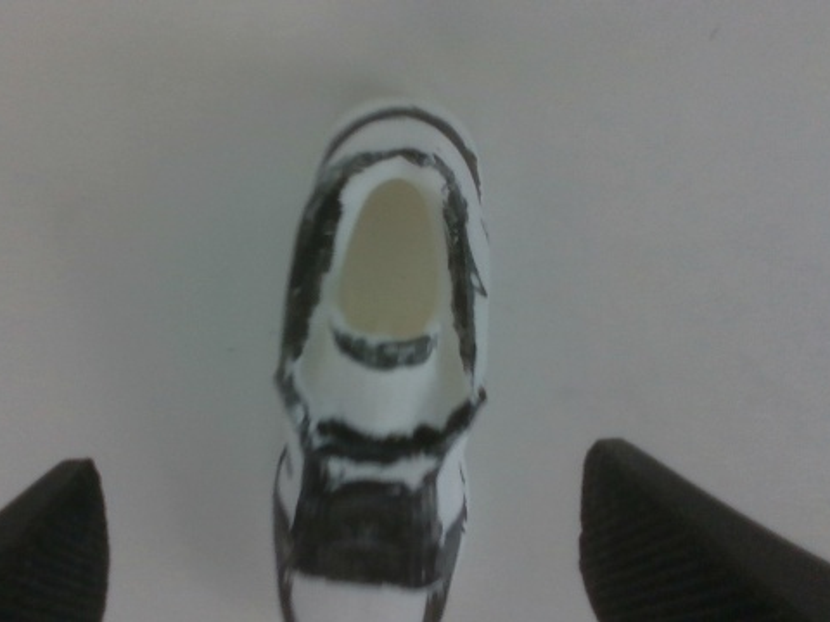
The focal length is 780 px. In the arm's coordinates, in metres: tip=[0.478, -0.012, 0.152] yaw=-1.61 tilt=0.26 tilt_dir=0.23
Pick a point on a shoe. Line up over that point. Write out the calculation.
Shoe: pixel (379, 372)
Where the gripper would land: (360, 414)
Offset right in the picture: about 0.005 m
Offset up in the picture: about 0.009 m
Picture right, in the arm's axes = (cos(yaw), sin(yaw)) = (cos(-1.61), sin(-1.61)) = (-0.039, -0.999)
Picture up, in the arm's axes = (-sin(yaw), cos(yaw)) = (0.999, -0.039)
Move = offset right * picture right + offset up * picture up = 0.005 * (-0.039, -0.999) + 0.009 * (0.999, -0.039) = (0.009, -0.005) m
New position = tip + move = (0.478, -0.012) + (0.009, -0.005) = (0.487, -0.017) m
Distance to move = sqrt(0.009^2 + (-0.005)^2) = 0.010 m
Lined up before the move (within 0.02 m)? 0.010 < 0.02, so yes
